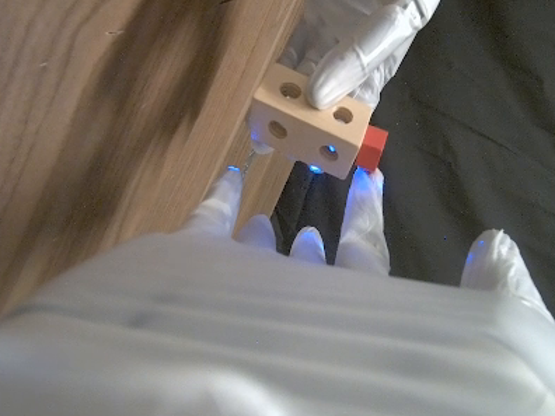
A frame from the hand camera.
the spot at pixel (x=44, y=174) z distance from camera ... 8.3 inches
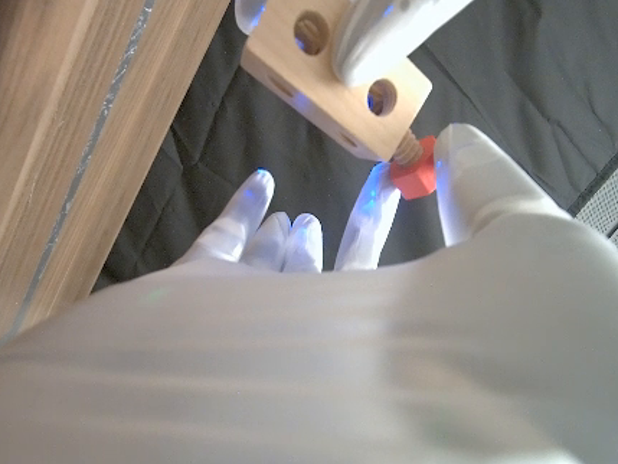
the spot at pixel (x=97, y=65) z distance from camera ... 10.1 inches
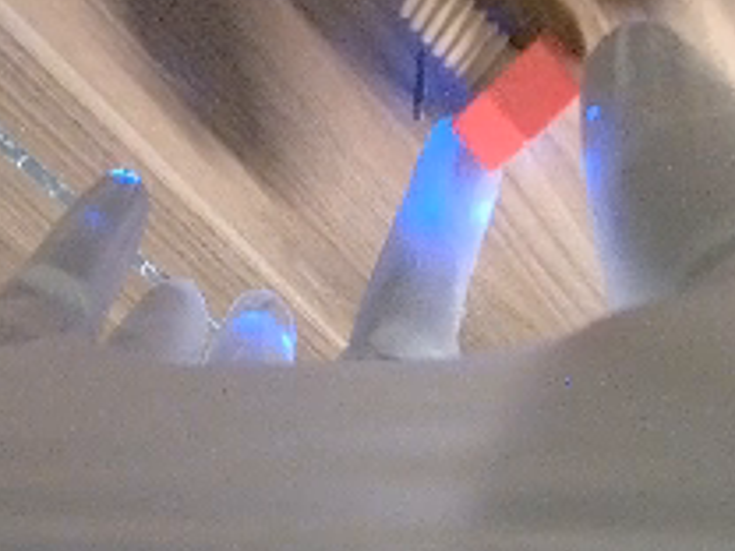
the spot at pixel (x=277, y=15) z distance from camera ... 7.0 inches
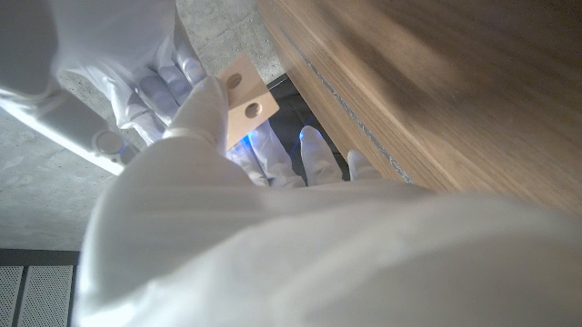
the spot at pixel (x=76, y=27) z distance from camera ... 4.3 inches
